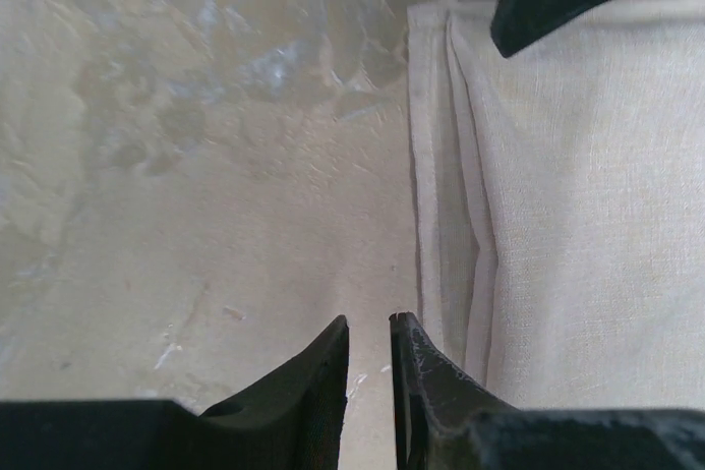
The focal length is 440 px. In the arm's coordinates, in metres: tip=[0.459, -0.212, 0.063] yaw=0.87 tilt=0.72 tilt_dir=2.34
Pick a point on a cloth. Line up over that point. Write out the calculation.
Cloth: at (619, 150)
Spot straight below the gripper: (371, 291)
Error right in the image: about 0.114 m
Error up in the image: about 0.065 m
Image right, in the arm's axes = (cos(yaw), sin(yaw)) = (cos(0.87), sin(0.87)) = (0.645, 0.764)
Image up, in the arm's axes = (-sin(yaw), cos(yaw)) = (-0.764, 0.645)
Move = error right * image right + error up * image up = 0.114 * (0.645, 0.764) + 0.065 * (-0.764, 0.645) = (0.024, 0.129) m
Target = tip + move = (0.459, -0.212) + (0.024, 0.129) = (0.483, -0.083) m
Length of the move = sqrt(0.024^2 + 0.129^2) = 0.131 m
Lined up before moving (within 0.02 m)? 0.131 >= 0.02, so no
